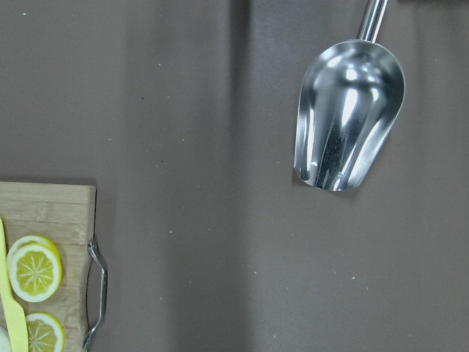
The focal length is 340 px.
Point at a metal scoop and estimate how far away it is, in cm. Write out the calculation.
Location: (352, 88)
Edges: (301, 85), (401, 102)
Apparent span = sqrt((401 - 301)**2 + (102 - 85)**2) = 101 px
Real span ~ 9.5 cm
Distance from the camera = focal length * real span / apparent span = 340 * 9.5 / 101 = 32.0 cm
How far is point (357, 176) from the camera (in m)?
0.336
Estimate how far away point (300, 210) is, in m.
0.364
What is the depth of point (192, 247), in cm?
37.3
